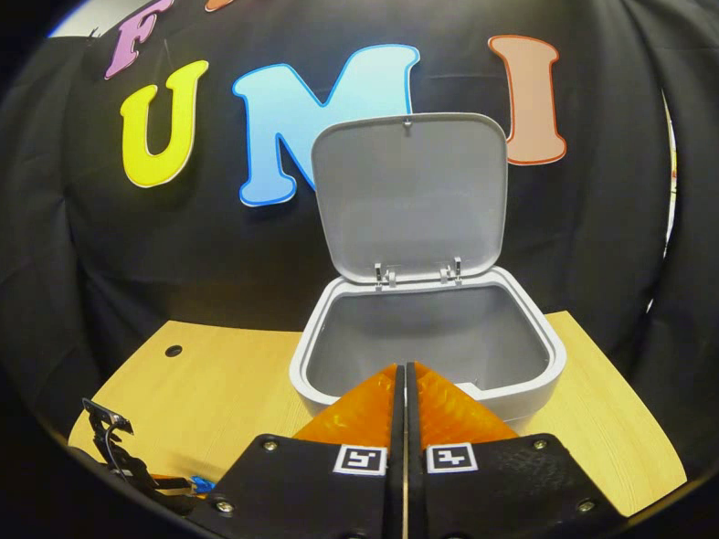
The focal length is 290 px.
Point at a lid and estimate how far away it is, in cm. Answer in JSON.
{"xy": [407, 168], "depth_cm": 27.8}
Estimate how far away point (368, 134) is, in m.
0.259
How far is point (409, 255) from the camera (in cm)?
32.8
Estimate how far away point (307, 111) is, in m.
0.449
